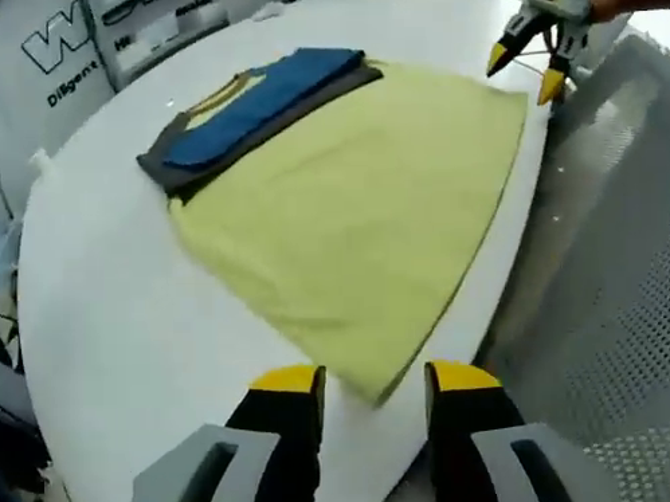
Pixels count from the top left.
Range to the garment at (267,109)?
Answer: 29.9 cm
Work out which of the spot at pixel (180,214) and the yellow template at (368,216) is closer to the camera.
Answer: the yellow template at (368,216)
What's the distance from my viewpoint to the spot at pixel (296,176)?
Answer: 23.3 cm
Farther one, the spot at pixel (215,289) or the spot at pixel (309,183)?
Answer: the spot at pixel (309,183)
depth of the spot at pixel (235,385)
Answer: 15.1 cm
Depth to the spot at pixel (434,192), please.
Answer: 20.1 cm
please estimate depth for the spot at pixel (426,168)
Answer: 21.6 cm
What's the length of the vector from the spot at pixel (434,192) to the yellow template at (368,216)?
Answer: 5.4 cm
